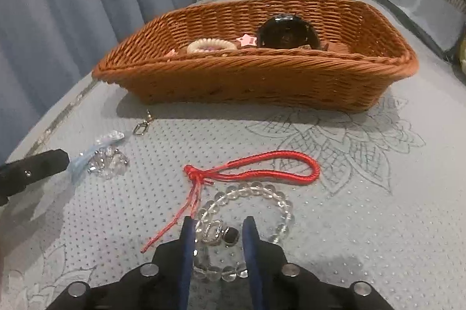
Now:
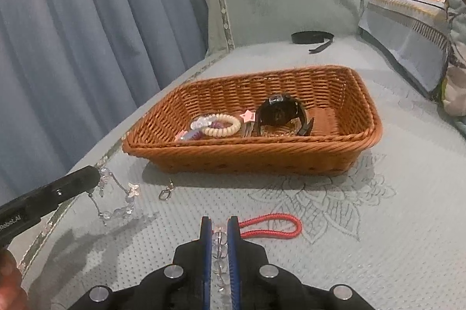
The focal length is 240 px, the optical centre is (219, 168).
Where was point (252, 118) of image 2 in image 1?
[251, 42]
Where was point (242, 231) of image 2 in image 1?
[240, 171]
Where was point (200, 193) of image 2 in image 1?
[184, 126]
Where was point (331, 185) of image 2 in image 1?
[350, 122]
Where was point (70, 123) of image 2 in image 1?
[47, 66]
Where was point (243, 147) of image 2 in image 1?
[243, 59]
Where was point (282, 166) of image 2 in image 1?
[290, 92]
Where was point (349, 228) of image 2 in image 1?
[378, 177]
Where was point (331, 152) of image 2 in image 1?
[359, 75]
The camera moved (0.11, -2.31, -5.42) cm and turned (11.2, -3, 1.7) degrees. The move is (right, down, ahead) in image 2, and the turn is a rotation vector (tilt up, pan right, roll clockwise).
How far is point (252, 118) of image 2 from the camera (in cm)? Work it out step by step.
Match in image 1: (251, 42)
Lens distortion: too large to triangulate
Depth ≈ 30.2 cm
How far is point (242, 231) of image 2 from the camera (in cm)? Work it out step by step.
Match in image 1: (240, 171)
Lens distortion: small
Corrected for the turn = (240, 171) rotated by (-11.2, 3, -1.7) degrees = (254, 218)
Shift in y = 218 - 231 = -13 px
Pixels from centre = 218 - 168 = 50 px
Depth = (focal length * move down - pixels from centre * move ahead) / shift = (240 * (-2.31) - 50 * (-5.42)) / (-13) = (-554.4 - (-271)) / (-13) = -283.4 / (-13) = 21.8 cm
